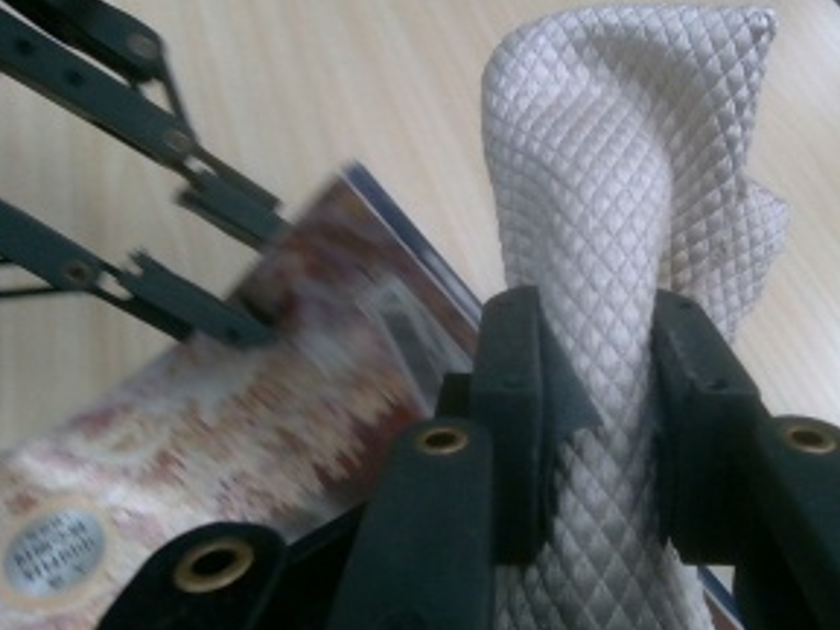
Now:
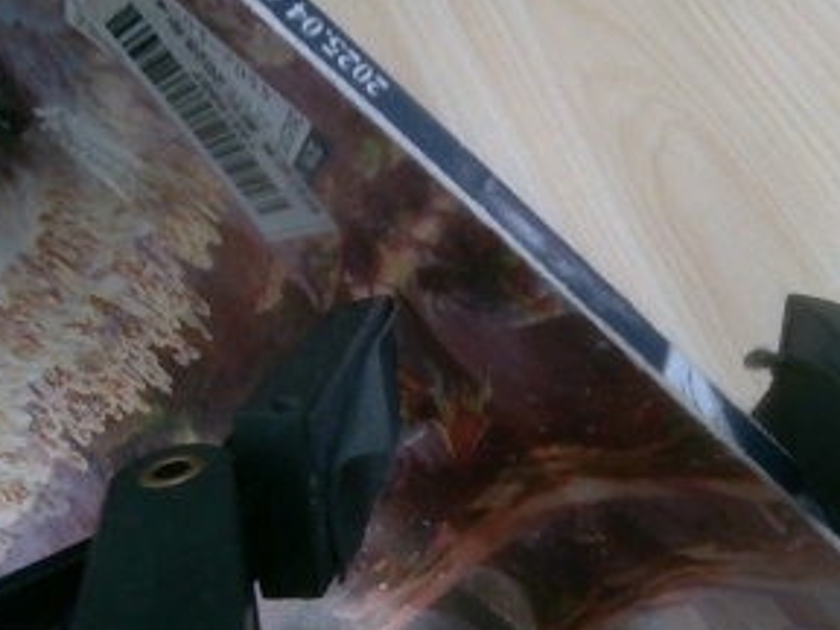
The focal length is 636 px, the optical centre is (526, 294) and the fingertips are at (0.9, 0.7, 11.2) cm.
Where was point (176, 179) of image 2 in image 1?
[375, 377]
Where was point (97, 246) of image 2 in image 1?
[292, 397]
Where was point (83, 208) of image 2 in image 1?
[290, 374]
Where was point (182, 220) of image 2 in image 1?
[365, 395]
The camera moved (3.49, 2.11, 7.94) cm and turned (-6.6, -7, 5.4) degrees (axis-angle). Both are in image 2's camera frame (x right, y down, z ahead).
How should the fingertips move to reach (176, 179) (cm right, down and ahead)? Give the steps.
Same point in image 1: (375, 377)
Lens distortion: small
Corrected for the turn = (375, 377) rotated by (6.6, 7, -5.4) degrees = (461, 312)
Disparity in x = 461 - 176 = 285 px
Pixels from centre = 461 - 526 = -65 px
Depth = (focal length · move right - pixels from centre · move ahead) / disparity = (636 · 3.49 - (-65) · 7.94) / 285 = (2219.64 - (-516.1)) / 285 = 2735.74 / 285 = 9.6 cm
Right of the camera = (x - centre x) · depth / focal length = (176 - 526) · 9.6 / 636 = -5.3 cm
Down from the camera = (y - centre y) · depth / focal length = (179 - 294) · 9.6 / 636 = -1.7 cm
From the fingertips = (right, down, depth) - fingertips = (-5.3, -1.7, 9.6) - (0.9, 0.7, 11.2) = (-6.2, -2.4, -1.6) cm
Would the fingertips close on that exact spot? no
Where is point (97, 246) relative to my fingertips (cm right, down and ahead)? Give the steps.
Same point in image 1: (292, 397)
Lens distortion: small
Corrected for the turn = (292, 397) rotated by (6.6, 7, -5.4) degrees = (386, 337)
Disparity in x = 386 - 97 = 289 px
Pixels from centre = 386 - 526 = -140 px
Depth = (focal length · move right - pixels from centre · move ahead) / disparity = (636 · 3.49 - (-140) · 7.94) / 289 = (2219.64 - (-1111.6)) / 289 = 3331.24 / 289 = 11.5 cm
Right of the camera = (x - centre x) · depth / focal length = (97 - 526) · 11.5 / 636 = -7.8 cm
Down from the camera = (y - centre y) · depth / focal length = (246 - 294) · 11.5 / 636 = -0.9 cm
From the fingertips = (right, down, depth) - fingertips = (-7.8, -0.9, 11.5) - (0.9, 0.7, 11.2) = (-8.7, -1.6, 0.3) cm
Would the fingertips close on that exact spot? no
